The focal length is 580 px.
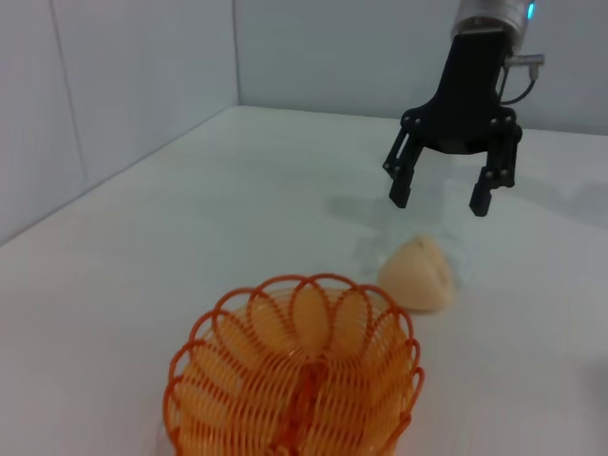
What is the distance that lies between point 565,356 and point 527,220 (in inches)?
8.24

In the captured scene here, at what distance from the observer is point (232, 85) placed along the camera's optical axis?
2.965 feet

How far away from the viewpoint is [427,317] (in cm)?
43.4

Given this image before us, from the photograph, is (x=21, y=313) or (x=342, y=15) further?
(x=342, y=15)

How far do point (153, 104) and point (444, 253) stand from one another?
15.82 inches

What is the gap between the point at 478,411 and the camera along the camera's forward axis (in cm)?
35.2

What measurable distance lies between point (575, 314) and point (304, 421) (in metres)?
0.240

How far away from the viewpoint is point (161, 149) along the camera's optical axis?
2.443 feet

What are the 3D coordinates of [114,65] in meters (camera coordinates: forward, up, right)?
(0.626, 0.178, -0.196)

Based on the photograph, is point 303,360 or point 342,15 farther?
point 342,15

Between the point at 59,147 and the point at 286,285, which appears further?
the point at 59,147

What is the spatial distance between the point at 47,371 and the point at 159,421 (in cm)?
9.0

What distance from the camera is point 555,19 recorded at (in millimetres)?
771

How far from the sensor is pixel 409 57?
2.743 feet

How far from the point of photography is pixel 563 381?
0.376 m

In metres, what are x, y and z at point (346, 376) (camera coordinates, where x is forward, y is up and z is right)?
(0.356, -0.090, 0.030)

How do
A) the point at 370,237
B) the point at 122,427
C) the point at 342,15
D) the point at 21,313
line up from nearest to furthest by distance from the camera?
the point at 122,427 → the point at 21,313 → the point at 370,237 → the point at 342,15

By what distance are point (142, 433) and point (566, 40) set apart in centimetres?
73.2

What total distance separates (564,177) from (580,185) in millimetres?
26

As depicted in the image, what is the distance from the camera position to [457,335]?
0.416m

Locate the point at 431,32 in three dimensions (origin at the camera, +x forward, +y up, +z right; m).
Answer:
(0.812, 0.276, 0.187)

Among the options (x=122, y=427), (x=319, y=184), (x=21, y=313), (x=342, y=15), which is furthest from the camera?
(x=342, y=15)

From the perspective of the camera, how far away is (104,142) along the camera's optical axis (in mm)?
636
